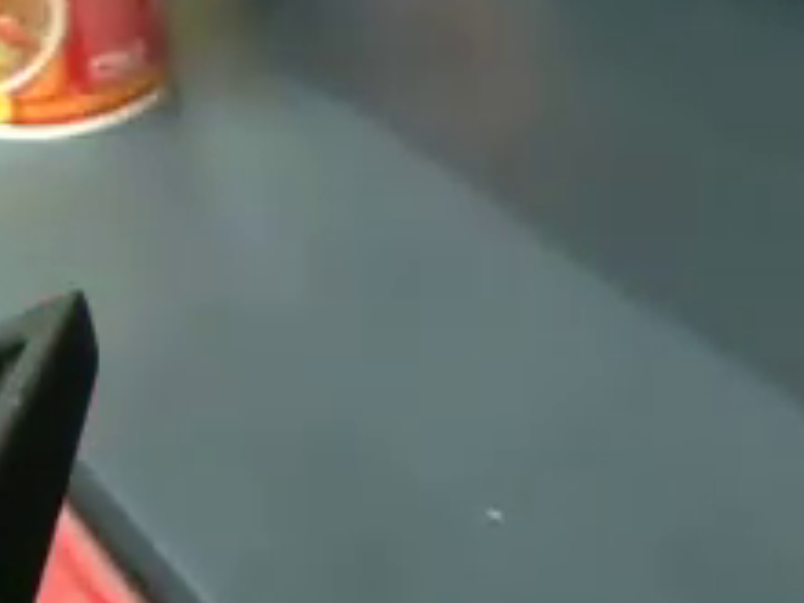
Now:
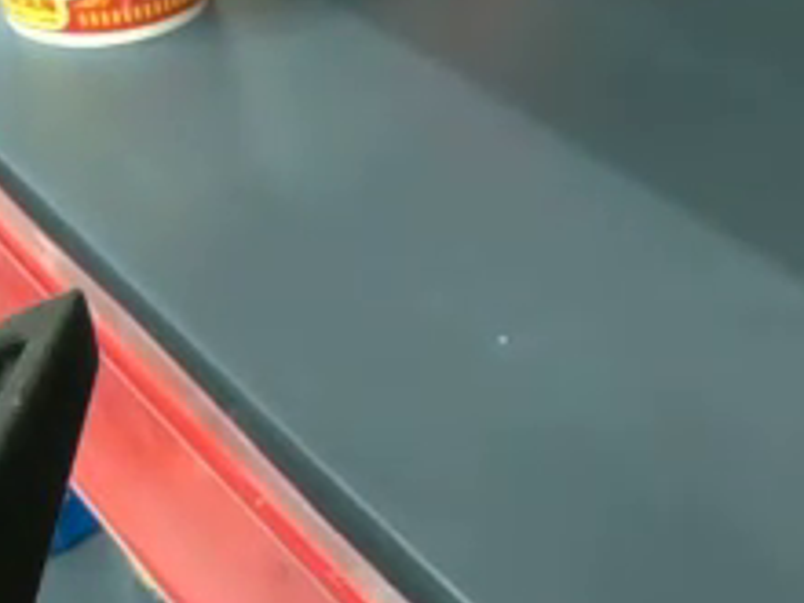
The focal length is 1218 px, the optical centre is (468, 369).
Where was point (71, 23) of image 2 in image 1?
[14, 115]
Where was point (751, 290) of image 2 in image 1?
[778, 443]
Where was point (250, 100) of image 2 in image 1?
[212, 204]
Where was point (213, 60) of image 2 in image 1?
[175, 149]
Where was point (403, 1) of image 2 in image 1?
[386, 82]
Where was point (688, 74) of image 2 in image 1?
[702, 170]
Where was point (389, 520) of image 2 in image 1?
out of view
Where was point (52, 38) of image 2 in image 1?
out of view
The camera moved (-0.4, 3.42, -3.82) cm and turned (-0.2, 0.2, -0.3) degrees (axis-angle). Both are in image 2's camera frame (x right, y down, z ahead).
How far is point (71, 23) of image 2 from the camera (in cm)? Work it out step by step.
Match in image 1: (14, 115)
Lens distortion: small
Without the rotation = (14, 115) rotated by (0.2, -0.2, 0.3) degrees = (10, 108)
Disparity in y = 108 - 23 = 85 px
Pixels from centre = 108 - 369 = -261 px
Depth = (focal length * move down - pixels from centre * move ahead) / disparity = (1218 * 3.42 - (-261) * (-3.82)) / 85 = (4165.56 - 997.02) / 85 = 3168.54 / 85 = 37.3 cm
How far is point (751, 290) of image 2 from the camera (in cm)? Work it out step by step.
Match in image 1: (778, 443)
Lens distortion: small
Without the rotation = (778, 443) rotated by (0.2, -0.2, 0.3) degrees = (773, 440)
Disparity in y = 440 - 290 = 150 px
Pixels from centre = 440 - 369 = 71 px
Depth = (focal length * move down - pixels from centre * move ahead) / disparity = (1218 * 3.42 - 71 * (-3.82)) / 150 = (4165.56 - (-271.22)) / 150 = 4436.78 / 150 = 29.6 cm
